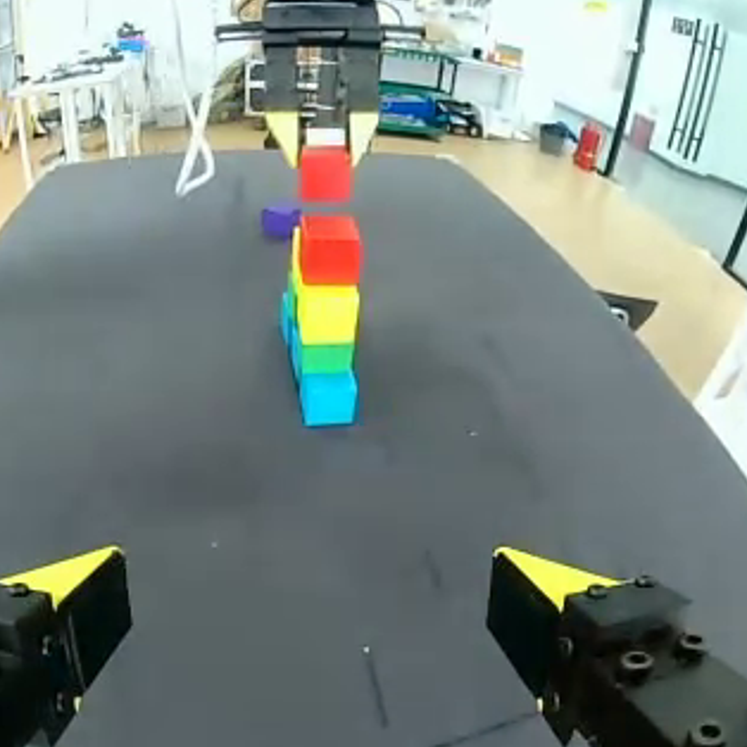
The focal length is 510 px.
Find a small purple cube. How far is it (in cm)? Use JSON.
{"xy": [277, 220], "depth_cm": 49.9}
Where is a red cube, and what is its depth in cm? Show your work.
Pixel: (329, 236)
Edges: (300, 249), (362, 249)
Size in the image = 362 − 300 = 62 px
True size ≈ 3.3 cm
Distance = focal length × true size ÷ size in the image = 510 × 3.3 ÷ 62 = 27.1 cm
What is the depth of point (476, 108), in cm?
380.6
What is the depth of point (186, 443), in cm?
29.7
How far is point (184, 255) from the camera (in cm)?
46.8
